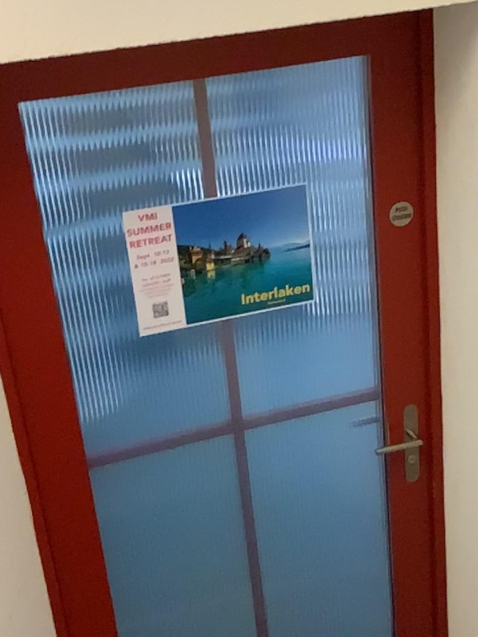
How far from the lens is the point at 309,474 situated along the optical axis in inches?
111

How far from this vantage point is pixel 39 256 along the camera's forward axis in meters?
2.37

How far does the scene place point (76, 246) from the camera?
2.40 m

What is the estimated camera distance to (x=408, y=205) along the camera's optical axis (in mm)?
2537

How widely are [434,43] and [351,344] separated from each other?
759 mm

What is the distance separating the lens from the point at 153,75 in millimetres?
2279

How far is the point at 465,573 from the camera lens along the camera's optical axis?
2.68 metres

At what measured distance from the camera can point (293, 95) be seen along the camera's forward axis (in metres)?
2.42

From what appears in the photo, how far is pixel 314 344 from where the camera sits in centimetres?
268

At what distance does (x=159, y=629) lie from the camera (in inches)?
116

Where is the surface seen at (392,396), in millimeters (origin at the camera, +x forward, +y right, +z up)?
(2777, 389, -198)

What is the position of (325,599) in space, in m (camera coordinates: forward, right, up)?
(3.04, 0.24, -0.77)

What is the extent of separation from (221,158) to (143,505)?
881 millimetres

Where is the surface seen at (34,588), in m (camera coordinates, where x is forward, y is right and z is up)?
(2.55, -0.46, -0.61)
